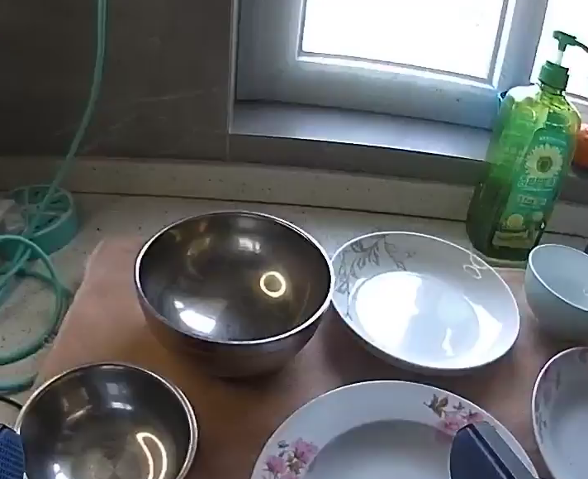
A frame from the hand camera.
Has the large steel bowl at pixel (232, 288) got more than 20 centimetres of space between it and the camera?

yes

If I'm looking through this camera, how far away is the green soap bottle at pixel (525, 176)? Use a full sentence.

Measured from the camera, the green soap bottle at pixel (525, 176) is 53 centimetres away.

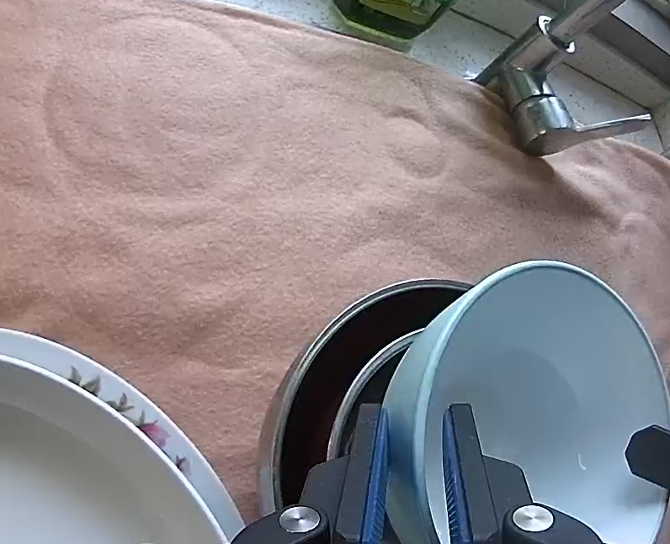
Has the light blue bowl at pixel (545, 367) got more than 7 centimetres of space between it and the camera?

yes

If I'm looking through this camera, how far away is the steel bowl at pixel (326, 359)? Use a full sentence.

Measured from the camera, the steel bowl at pixel (326, 359) is 16 centimetres away.

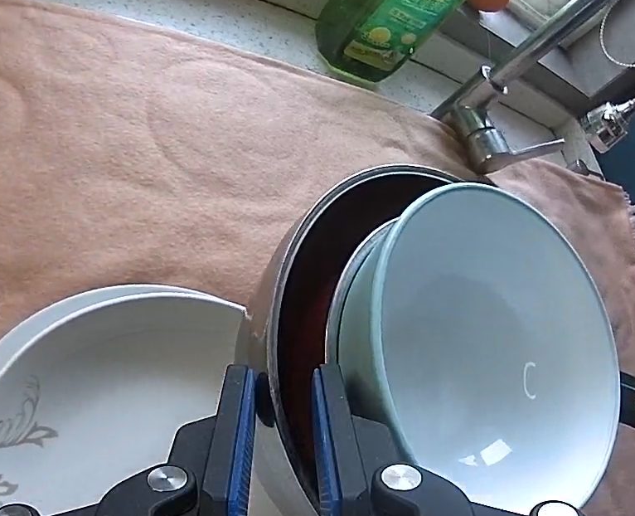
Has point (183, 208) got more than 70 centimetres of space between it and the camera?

no

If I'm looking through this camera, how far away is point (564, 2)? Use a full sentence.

Measured from the camera, point (564, 2) is 72 centimetres away.

